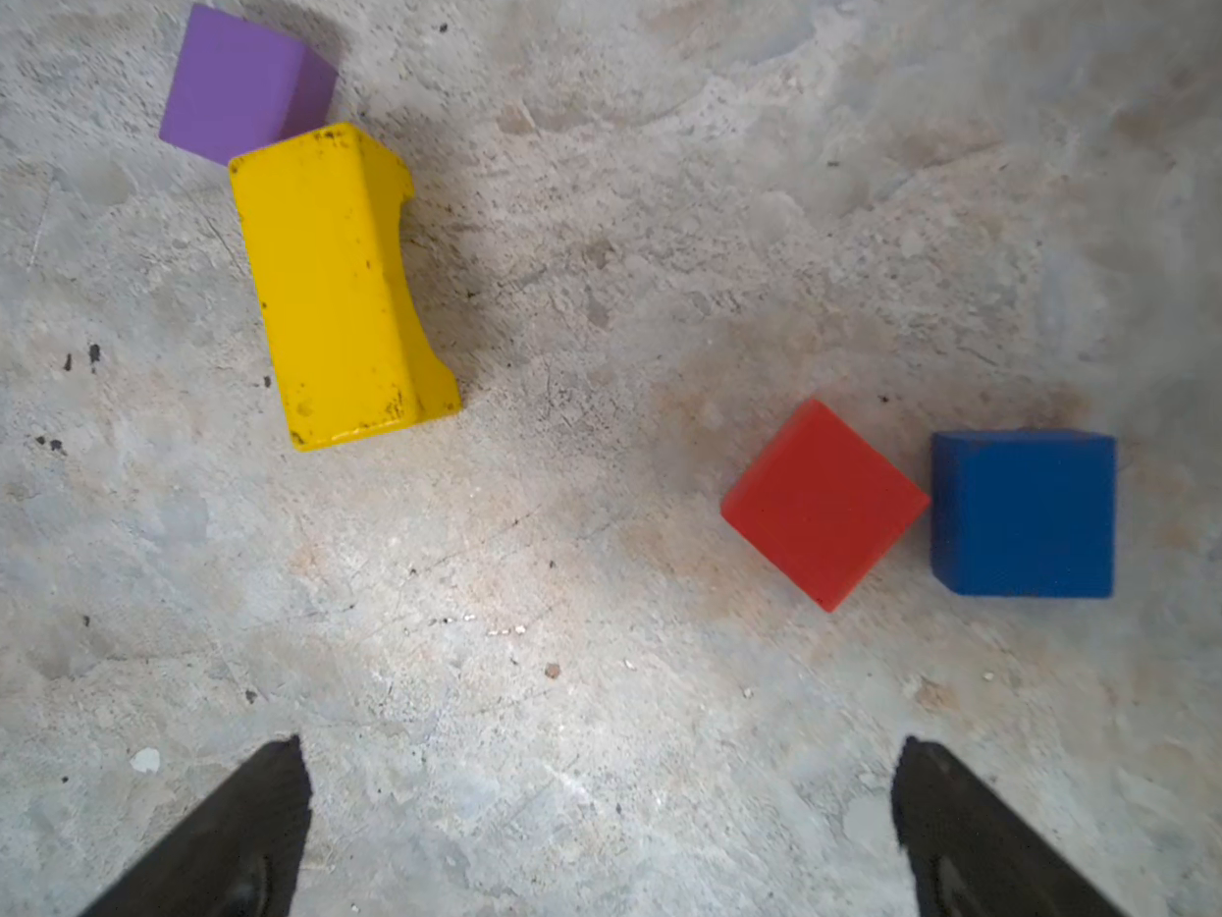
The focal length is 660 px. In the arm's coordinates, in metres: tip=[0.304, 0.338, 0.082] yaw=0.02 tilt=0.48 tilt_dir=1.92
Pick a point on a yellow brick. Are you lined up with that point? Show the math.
Yellow brick: pixel (319, 188)
Going straight down, the gripper lands at: (633, 624)
Offset right in the image ≈ -0.060 m
Offset up in the image ≈ 0.090 m
Image right, in the arm's axes = (cos(yaw), sin(yaw)) = (cos(0.02), sin(0.02)) = (1.000, 0.020)
Image up, in the arm's axes = (-sin(yaw), cos(yaw)) = (-0.020, 1.000)
Move = offset right * image right + offset up * image up = -0.060 * (1.000, 0.020) + 0.090 * (-0.020, 1.000) = (-0.062, 0.089) m
Goal = tip + move = (0.304, 0.338) + (-0.062, 0.089) = (0.242, 0.427) m
Distance to move = sqrt((-0.062)^2 + 0.089^2) = 0.108 m
Lined up (within 0.02 m)? 0.108 >= 0.02, so no
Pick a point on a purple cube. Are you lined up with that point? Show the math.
Purple cube: pixel (253, 85)
Going straight down, the gripper lands at: (633, 624)
Offset right in the image ≈ -0.083 m
Offset up in the image ≈ 0.116 m
Image right, in the arm's axes = (cos(yaw), sin(yaw)) = (cos(0.02), sin(0.02)) = (1.000, 0.020)
Image up, in the arm's axes = (-sin(yaw), cos(yaw)) = (-0.020, 1.000)
Move = offset right * image right + offset up * image up = -0.083 * (1.000, 0.020) + 0.116 * (-0.020, 1.000) = (-0.085, 0.114) m
Goal = tip + move = (0.304, 0.338) + (-0.085, 0.114) = (0.219, 0.452) m
Distance to move = sqrt((-0.085)^2 + 0.114^2) = 0.142 m
Lined up (within 0.02 m)? 0.142 >= 0.02, so no
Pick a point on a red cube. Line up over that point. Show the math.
Red cube: pixel (823, 503)
Going straight down, the gripper lands at: (633, 624)
Offset right in the image ≈ 0.041 m
Offset up in the image ≈ 0.030 m
Image right, in the arm's axes = (cos(yaw), sin(yaw)) = (cos(0.02), sin(0.02)) = (1.000, 0.020)
Image up, in the arm's axes = (-sin(yaw), cos(yaw)) = (-0.020, 1.000)
Move = offset right * image right + offset up * image up = 0.041 * (1.000, 0.020) + 0.030 * (-0.020, 1.000) = (0.040, 0.031) m
Goal = tip + move = (0.304, 0.338) + (0.040, 0.031) = (0.344, 0.369) m
Distance to move = sqrt(0.040^2 + 0.031^2) = 0.051 m
Already lined up (within 0.02 m)? 0.051 >= 0.02, so no
